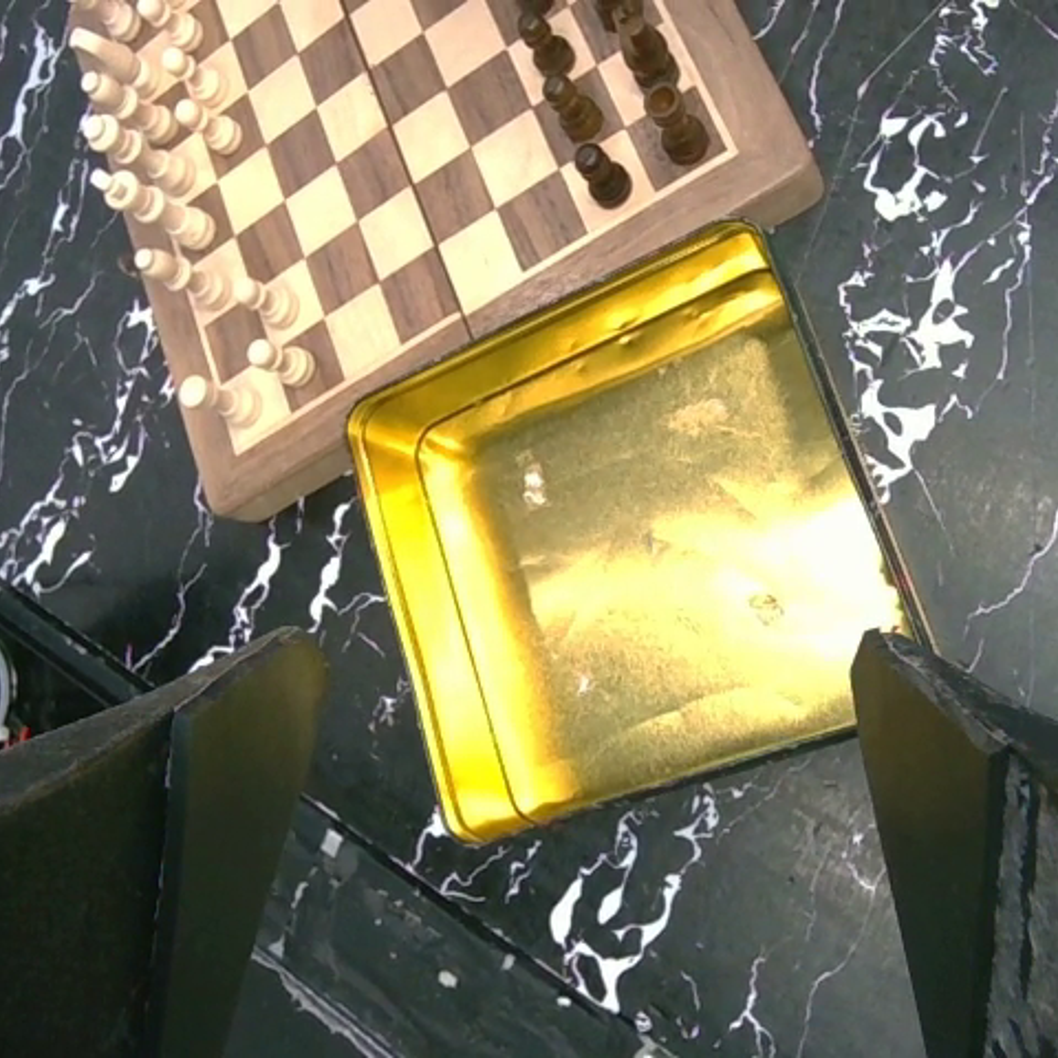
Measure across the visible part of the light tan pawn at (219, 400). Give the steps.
Actual size ≈ 3.2 cm
Opposite edges: (178, 387), (258, 413)
Apparent size = √((258 - 178)² + (413 - 387)²) = 84 px
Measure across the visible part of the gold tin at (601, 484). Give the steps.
Actual size ≈ 17.6 cm
Opposite edges: (546, 309), (692, 774)
Apparent size = √((692 - 546)² + (774 - 309)²) = 487 px
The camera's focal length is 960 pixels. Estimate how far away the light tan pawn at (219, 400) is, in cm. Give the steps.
Depth = focal length × actual size / apparent size = 960 × 3.2 / 84 = 36.6 cm
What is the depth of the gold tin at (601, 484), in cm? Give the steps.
Depth = focal length × actual size / apparent size = 960 × 17.6 / 487 = 34.7 cm
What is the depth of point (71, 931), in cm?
8.3
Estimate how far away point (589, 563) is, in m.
0.370
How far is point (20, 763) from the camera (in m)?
0.089
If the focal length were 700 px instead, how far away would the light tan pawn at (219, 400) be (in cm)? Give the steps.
Depth = focal length × actual size / apparent size = 700 × 3.2 / 84 = 26.7 cm
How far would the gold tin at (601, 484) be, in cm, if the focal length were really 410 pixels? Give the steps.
Depth = focal length × actual size / apparent size = 410 × 17.6 / 487 = 14.8 cm
